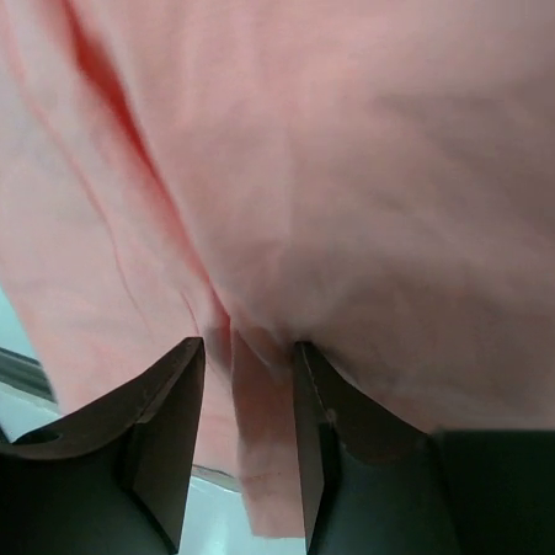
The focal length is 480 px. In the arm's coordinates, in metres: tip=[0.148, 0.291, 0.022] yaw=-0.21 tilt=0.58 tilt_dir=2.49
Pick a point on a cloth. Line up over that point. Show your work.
Cloth: pixel (409, 185)
Going straight down, the gripper lands at: (248, 355)
Error right in the image ≈ 0.036 m
Error up in the image ≈ 0.060 m
Image right, in the arm's axes = (cos(yaw), sin(yaw)) = (cos(-0.21), sin(-0.21)) = (0.978, -0.208)
Image up, in the arm's axes = (-sin(yaw), cos(yaw)) = (0.208, 0.978)
Move = error right * image right + error up * image up = 0.036 * (0.978, -0.208) + 0.060 * (0.208, 0.978) = (0.048, 0.051) m
Target = tip + move = (0.148, 0.291) + (0.048, 0.051) = (0.196, 0.342) m
Distance to move = sqrt(0.048^2 + 0.051^2) = 0.070 m
Lined up already (within 0.02 m)? 0.070 >= 0.02, so no
